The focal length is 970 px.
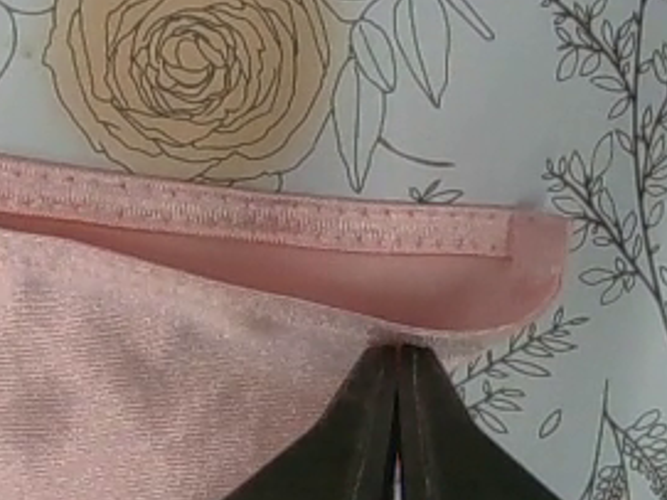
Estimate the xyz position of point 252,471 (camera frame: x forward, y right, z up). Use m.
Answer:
(0.156, -0.013, -0.035)

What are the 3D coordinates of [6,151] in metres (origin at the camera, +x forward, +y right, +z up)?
(0.138, -0.045, 0.014)

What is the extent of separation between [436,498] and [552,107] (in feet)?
0.25

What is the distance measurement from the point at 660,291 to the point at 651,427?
0.03 meters

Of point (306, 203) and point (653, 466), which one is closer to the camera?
point (306, 203)

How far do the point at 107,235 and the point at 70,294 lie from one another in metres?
0.01

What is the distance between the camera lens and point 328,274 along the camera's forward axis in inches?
5.79

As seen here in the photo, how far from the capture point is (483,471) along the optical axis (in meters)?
0.10

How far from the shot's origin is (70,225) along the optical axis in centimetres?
14.1

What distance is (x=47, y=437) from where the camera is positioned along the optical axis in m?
0.15

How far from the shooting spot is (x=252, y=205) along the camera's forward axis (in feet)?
0.47

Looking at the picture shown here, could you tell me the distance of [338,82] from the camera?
14.1cm

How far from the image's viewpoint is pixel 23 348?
0.15 m

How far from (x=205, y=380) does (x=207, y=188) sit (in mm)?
30

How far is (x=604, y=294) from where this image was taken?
155 mm

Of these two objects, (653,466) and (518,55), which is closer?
(518,55)

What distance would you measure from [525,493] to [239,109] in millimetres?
74

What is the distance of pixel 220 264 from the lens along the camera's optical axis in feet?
0.48

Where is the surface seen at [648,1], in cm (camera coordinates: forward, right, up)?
(14.2, 4.7, 3.7)

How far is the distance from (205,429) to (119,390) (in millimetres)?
15

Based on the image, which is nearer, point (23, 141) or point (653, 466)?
point (23, 141)
